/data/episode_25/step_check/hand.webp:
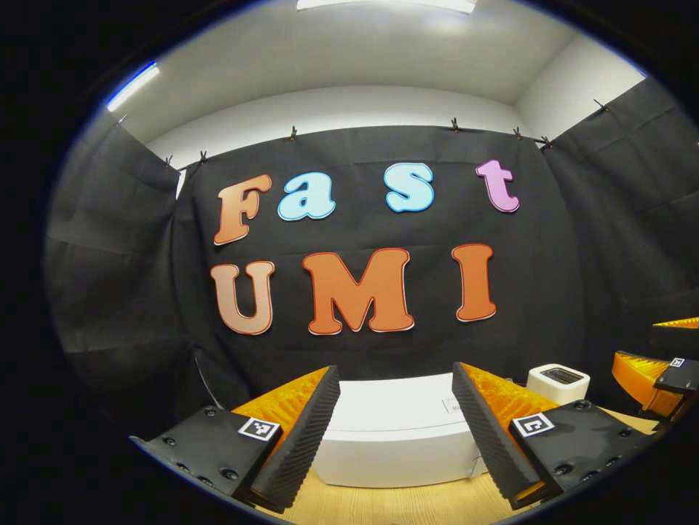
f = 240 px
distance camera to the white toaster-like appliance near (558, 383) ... 315 millimetres
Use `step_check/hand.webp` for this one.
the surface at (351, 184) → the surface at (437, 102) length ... 934 millimetres
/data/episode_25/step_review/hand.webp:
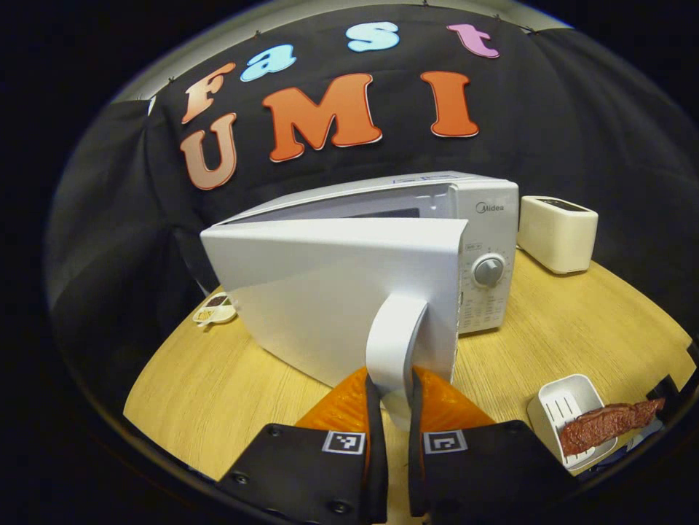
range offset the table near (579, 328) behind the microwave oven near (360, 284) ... 87 millimetres
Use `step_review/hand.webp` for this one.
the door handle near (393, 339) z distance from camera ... 97 millimetres
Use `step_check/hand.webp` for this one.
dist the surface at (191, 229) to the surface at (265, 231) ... 418 millimetres
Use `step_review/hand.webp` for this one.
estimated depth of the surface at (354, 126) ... 603 millimetres
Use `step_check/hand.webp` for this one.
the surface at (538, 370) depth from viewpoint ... 432 millimetres
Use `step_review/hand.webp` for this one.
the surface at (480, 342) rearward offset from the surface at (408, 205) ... 40 millimetres
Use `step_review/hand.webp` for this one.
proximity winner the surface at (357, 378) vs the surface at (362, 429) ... The surface at (362, 429)
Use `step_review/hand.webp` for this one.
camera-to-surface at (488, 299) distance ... 262 millimetres
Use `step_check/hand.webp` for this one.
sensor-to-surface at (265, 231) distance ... 839 millimetres
